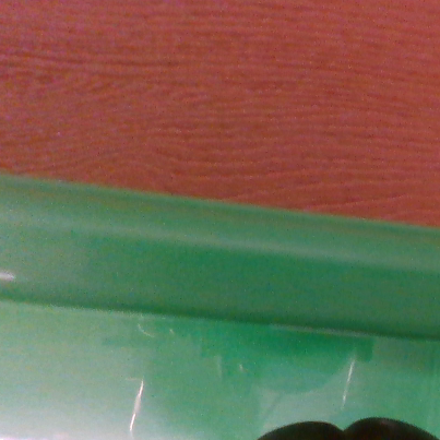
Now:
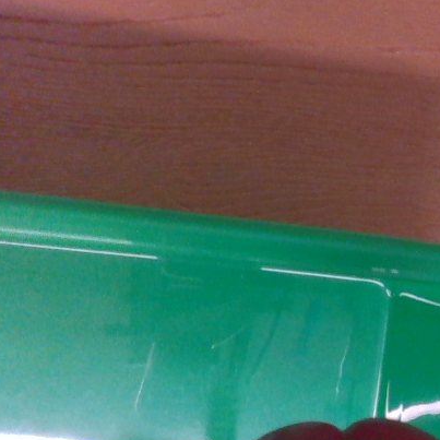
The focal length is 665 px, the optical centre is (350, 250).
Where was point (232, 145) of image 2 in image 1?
[250, 95]
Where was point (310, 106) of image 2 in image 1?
[378, 31]
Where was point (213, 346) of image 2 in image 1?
[219, 419]
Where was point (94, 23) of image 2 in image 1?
out of view
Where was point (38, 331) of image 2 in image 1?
out of view
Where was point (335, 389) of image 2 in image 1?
out of view
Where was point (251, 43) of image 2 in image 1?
out of view
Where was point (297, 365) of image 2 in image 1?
out of view
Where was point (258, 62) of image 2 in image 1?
out of view
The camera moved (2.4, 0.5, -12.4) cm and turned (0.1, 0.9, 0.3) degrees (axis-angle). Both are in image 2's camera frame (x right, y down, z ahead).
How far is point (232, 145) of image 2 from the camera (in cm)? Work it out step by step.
Same point in image 1: (250, 95)
Lens distortion: small
With the camera's turn undone = (250, 95) rotated by (-0.1, -0.9, -0.3) degrees = (239, 96)
Parallax in y = 96 - 145 = -49 px
Pixels from centre = 96 - 250 = -154 px
Depth = (focal length × move down - pixels from centre × move ahead) / parallax = (665 × 0.5 - (-154) × (-12.4)) / (-49) = (332.5 - 1909.6) / (-49) = -1577.1 / (-49) = 32.2 cm
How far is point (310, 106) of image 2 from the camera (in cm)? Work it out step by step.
Same point in image 1: (378, 31)
Lens distortion: small
With the camera's turn undone = (378, 31) rotated by (-0.1, -0.9, -0.3) degrees = (366, 32)
Parallax in y = 32 - 106 = -74 px
Pixels from centre = 32 - 250 = -218 px
Depth = (focal length × move down - pixels from centre × move ahead) / parallax = (665 × 0.5 - (-218) × (-12.4)) / (-74) = (332.5 - 2703.2) / (-74) = -2370.7 / (-74) = 32.0 cm
